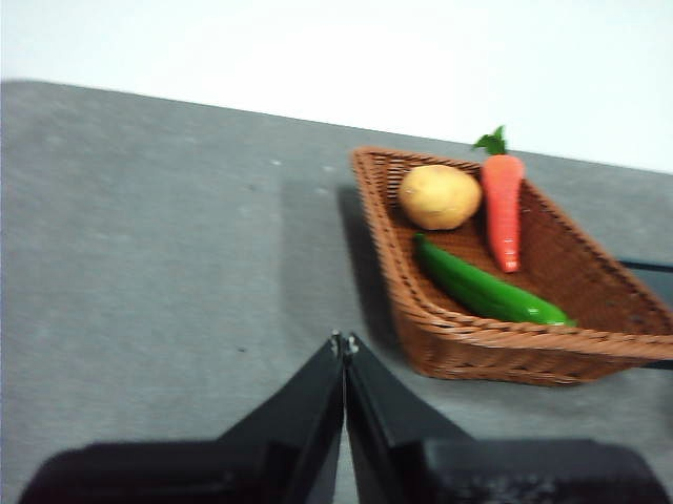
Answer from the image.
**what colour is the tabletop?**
dark grey

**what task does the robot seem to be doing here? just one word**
picking

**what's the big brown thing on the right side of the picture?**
it's a woven basket with some food-like items in it.

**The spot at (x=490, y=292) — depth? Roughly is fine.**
About 34 centimetres from the camera.

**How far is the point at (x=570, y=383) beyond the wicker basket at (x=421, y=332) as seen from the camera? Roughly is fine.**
Approximately 5 centimetres.

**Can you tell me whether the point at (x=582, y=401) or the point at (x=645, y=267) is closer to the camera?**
Going with the point at (x=582, y=401).

